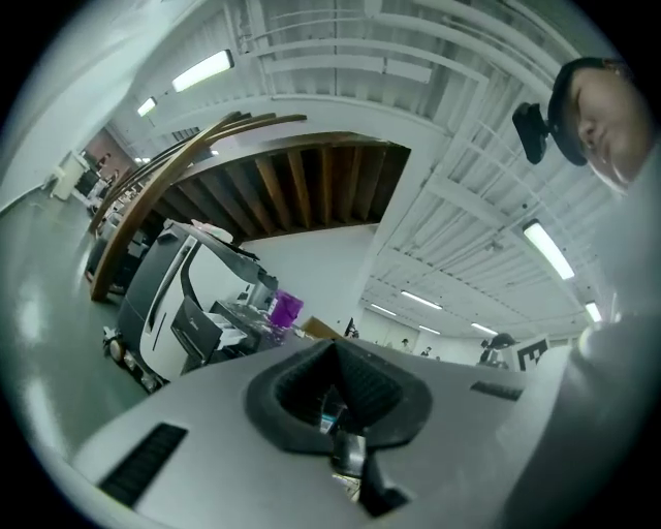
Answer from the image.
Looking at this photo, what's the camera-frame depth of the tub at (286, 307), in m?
0.735 metres

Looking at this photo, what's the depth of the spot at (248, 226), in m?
1.952 metres

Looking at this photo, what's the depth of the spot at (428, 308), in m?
4.122 metres

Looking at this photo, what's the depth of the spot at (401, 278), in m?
3.731 metres

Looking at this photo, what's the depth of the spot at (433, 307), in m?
3.897 metres

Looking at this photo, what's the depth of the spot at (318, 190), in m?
1.608 metres

